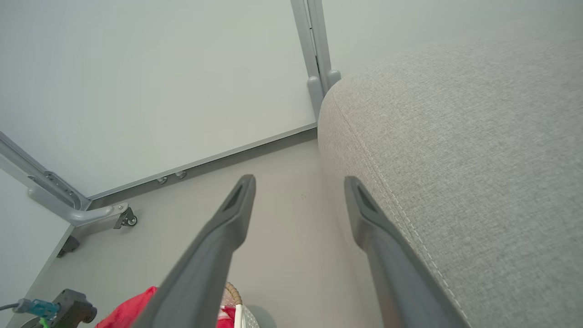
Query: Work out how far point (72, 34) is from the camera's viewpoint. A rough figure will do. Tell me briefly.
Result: Around 0.51 m.
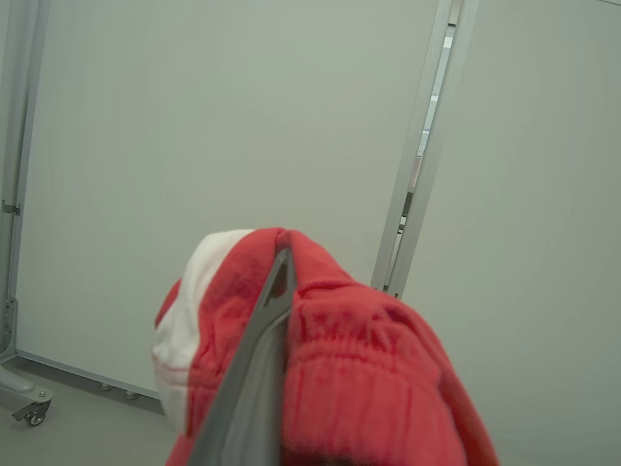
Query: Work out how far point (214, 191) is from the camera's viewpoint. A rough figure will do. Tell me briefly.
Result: Around 0.76 m.
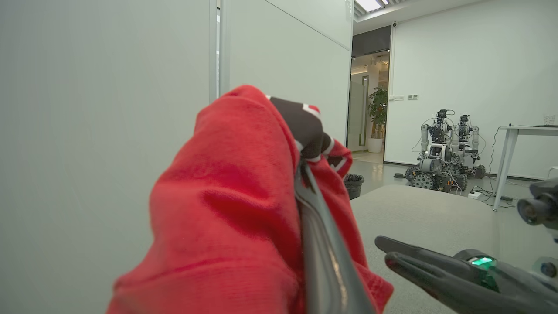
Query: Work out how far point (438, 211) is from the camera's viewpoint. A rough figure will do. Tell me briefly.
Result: Around 0.81 m.
